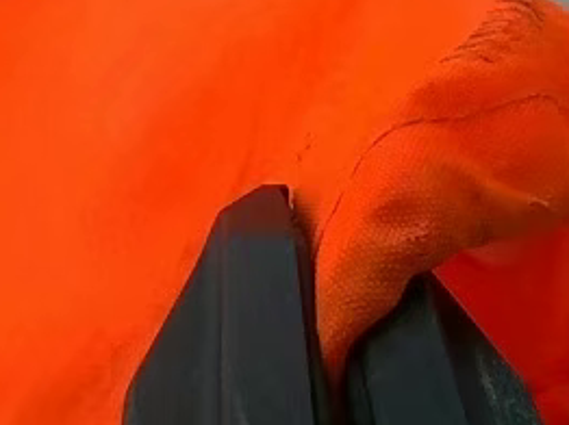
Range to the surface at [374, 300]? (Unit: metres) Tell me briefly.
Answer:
The distance from the camera to the surface at [374, 300] is 0.070 metres.
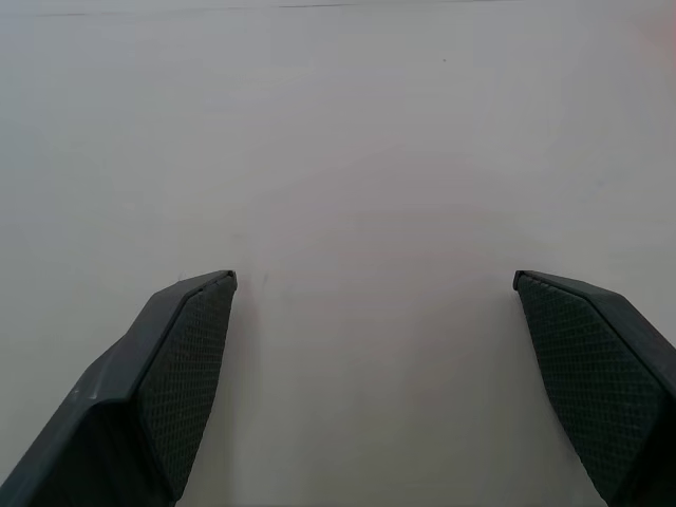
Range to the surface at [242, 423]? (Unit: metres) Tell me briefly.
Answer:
The distance from the camera to the surface at [242, 423] is 0.087 metres.
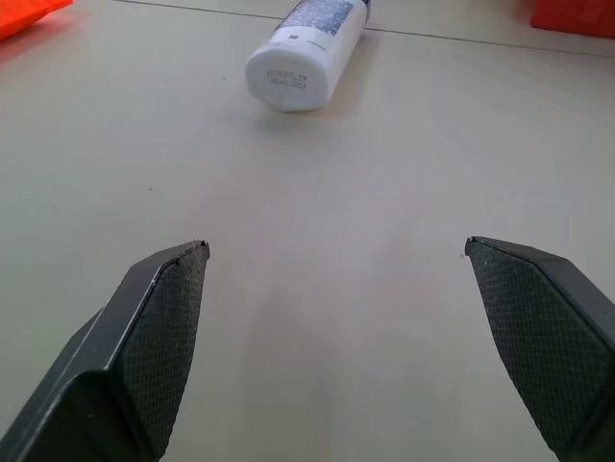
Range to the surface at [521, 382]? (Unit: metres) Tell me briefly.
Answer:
The distance from the camera to the surface at [521, 382] is 0.075 metres.
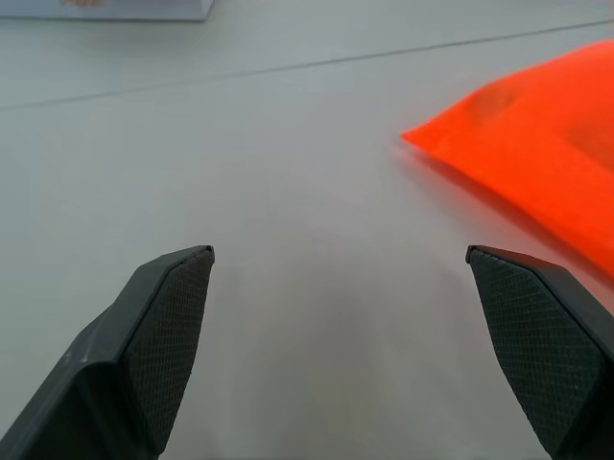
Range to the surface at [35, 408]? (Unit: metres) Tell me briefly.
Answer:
The distance from the camera to the surface at [35, 408] is 0.053 metres.
